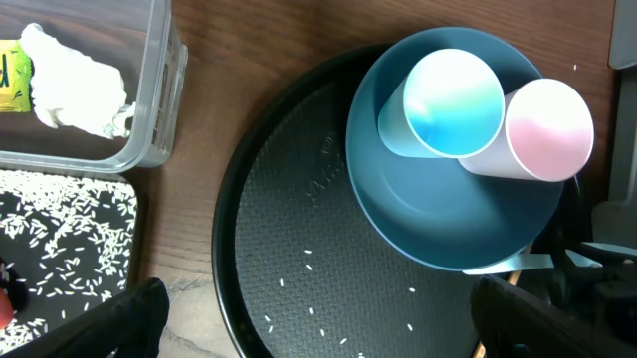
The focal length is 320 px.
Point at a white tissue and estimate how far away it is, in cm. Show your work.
Location: (78, 94)
Edges: (51, 126), (89, 58)
Apparent size = √((89 - 51)² + (126 - 58)²) = 78 px
True size ≈ 5.9 cm
Distance from the camera = focal length · true size / apparent size = 320 · 5.9 / 78 = 24.2 cm
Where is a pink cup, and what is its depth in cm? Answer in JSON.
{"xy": [540, 148], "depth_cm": 23.4}
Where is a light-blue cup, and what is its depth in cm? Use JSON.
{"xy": [441, 117], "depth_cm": 27.2}
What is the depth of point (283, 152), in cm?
28.5
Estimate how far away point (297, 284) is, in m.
0.281
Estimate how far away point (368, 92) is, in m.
0.271
